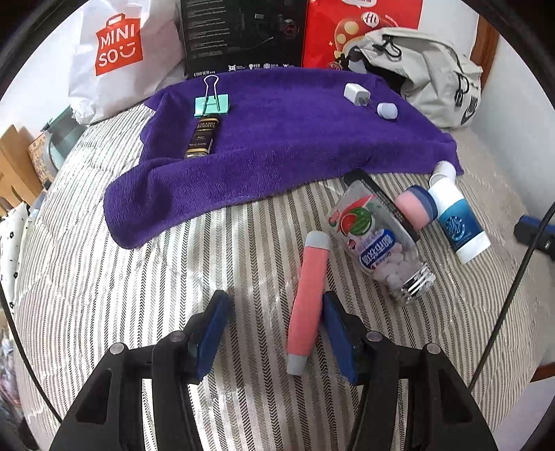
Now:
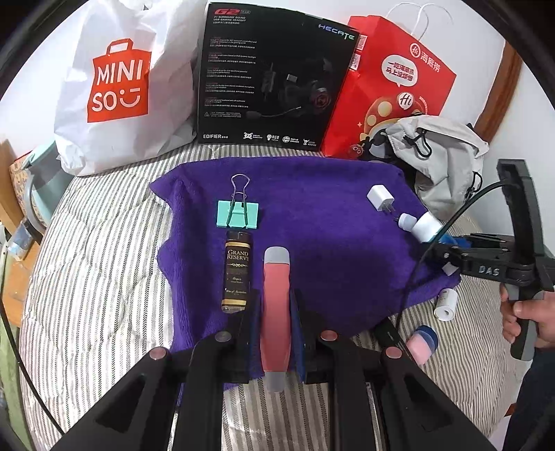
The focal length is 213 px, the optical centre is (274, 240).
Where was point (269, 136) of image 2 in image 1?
[251, 65]
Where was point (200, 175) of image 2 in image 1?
[185, 90]
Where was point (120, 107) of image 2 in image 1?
[121, 58]
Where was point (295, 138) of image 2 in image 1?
[274, 64]
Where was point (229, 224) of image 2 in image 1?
[204, 113]
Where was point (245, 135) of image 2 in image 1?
[230, 68]
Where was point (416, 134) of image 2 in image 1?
[384, 40]
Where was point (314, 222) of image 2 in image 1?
[284, 108]
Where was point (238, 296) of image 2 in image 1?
[200, 146]
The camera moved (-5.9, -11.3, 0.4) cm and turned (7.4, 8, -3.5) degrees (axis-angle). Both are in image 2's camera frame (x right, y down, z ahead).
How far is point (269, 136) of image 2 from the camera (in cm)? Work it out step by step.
In image 1: (251, 65)
Lens distortion: too large to triangulate
Depth ≈ 31.8 cm
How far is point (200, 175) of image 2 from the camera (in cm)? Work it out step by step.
In image 1: (185, 90)
Lens distortion: too large to triangulate
Depth ≈ 22.1 cm
